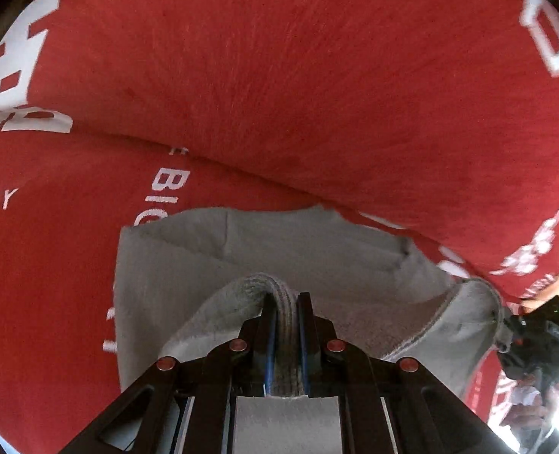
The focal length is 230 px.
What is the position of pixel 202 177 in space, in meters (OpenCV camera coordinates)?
(-0.091, -0.059, 0.262)

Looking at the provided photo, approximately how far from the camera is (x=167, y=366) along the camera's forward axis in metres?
0.066

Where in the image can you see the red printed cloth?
(286, 93)

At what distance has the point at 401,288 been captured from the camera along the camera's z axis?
0.871 ft

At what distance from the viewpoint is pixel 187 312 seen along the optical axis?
7.03 inches

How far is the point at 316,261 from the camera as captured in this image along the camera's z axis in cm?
24.7

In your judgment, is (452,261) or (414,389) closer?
(414,389)

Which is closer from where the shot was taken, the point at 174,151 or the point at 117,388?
the point at 117,388

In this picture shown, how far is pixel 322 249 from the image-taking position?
25.9 cm

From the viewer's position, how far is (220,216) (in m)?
0.236

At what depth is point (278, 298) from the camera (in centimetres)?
12.2

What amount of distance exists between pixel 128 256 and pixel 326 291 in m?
0.199

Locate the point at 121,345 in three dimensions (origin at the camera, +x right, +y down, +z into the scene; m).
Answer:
(-0.138, 0.100, 0.149)

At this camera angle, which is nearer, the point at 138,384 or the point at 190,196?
the point at 138,384

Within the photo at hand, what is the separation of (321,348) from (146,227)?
19.8 cm

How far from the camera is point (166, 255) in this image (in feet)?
0.652

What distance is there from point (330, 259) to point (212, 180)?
0.536ft

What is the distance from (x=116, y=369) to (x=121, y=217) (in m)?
0.158
